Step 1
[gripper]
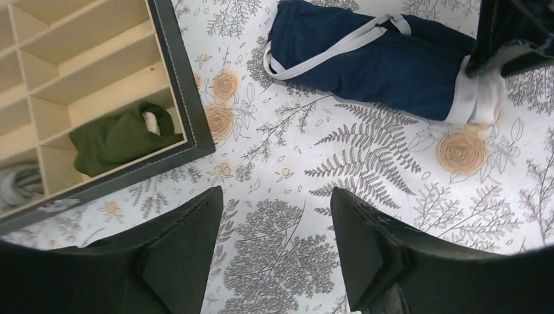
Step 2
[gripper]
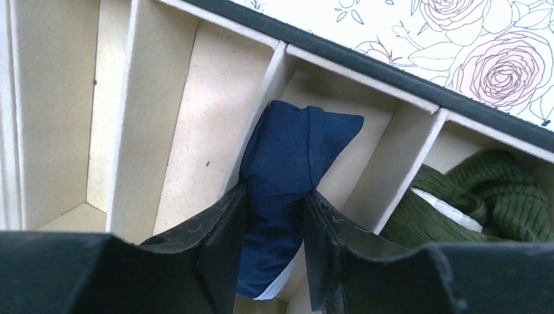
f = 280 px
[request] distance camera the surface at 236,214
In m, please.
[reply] 0.111
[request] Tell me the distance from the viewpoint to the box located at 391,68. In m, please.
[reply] 0.092
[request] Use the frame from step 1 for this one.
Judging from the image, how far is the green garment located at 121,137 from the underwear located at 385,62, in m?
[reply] 0.249
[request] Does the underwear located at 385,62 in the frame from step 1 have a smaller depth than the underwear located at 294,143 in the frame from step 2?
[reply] No
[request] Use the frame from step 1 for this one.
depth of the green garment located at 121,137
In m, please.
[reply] 0.255
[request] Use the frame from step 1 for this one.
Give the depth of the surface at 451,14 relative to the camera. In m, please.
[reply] 0.262
